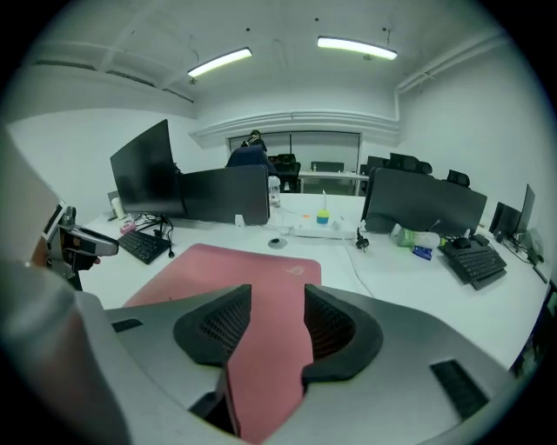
What is the depth value of the spot at pixel column 210, row 279, in metres? -> 0.295 metres.
I'd like to know the distance between the spot at pixel column 184, row 127 and the spot at pixel column 293, row 336. In metres, please. -> 4.350 metres.
Give the depth of the spot at pixel column 294, row 99 relative to the camera. In metres, please. -> 2.316 metres.
Of the spot at pixel column 184, row 127 and the spot at pixel column 293, row 336, which sits deeper in the scene? -> The spot at pixel column 184, row 127.
The spot at pixel column 159, row 242 or the spot at pixel column 365, row 286: which one is nearer the camera? -> The spot at pixel column 365, row 286.
Depth reading at the spot at pixel column 359, row 131, in metres? -> 2.482 metres.
